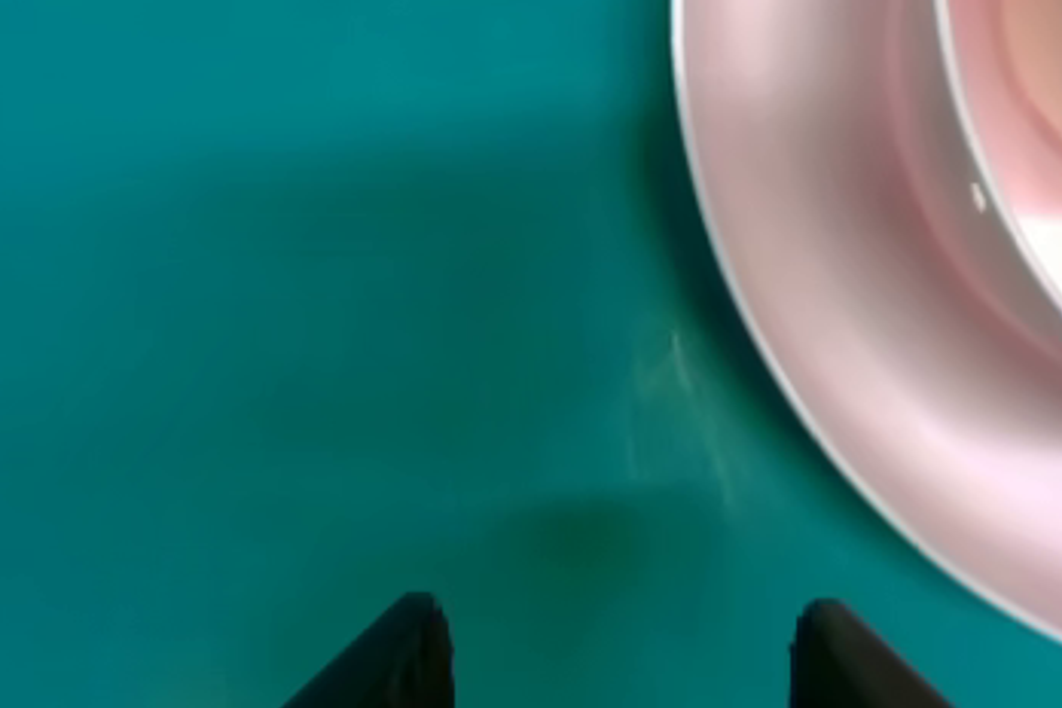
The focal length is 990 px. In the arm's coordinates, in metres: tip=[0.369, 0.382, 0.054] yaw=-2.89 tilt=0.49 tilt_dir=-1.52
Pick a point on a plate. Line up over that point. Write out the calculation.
Plate: pixel (874, 431)
Where the gripper would land: (579, 538)
Error right in the image ≈ 0.042 m
Error up in the image ≈ 0.017 m
Image right, in the arm's axes = (cos(yaw), sin(yaw)) = (cos(-2.89), sin(-2.89)) = (-0.969, -0.249)
Image up, in the arm's axes = (-sin(yaw), cos(yaw)) = (0.249, -0.969)
Move = error right × image right + error up × image up = 0.042 × (-0.969, -0.249) + 0.017 × (0.249, -0.969) = (-0.036, -0.027) m
Goal = tip + move = (0.369, 0.382) + (-0.036, -0.027) = (0.333, 0.355) m
Distance to move = √((-0.036)² + (-0.027)²) = 0.045 m
Lined up already (within 0.02 m)? 0.045 ≥ 0.02, so no
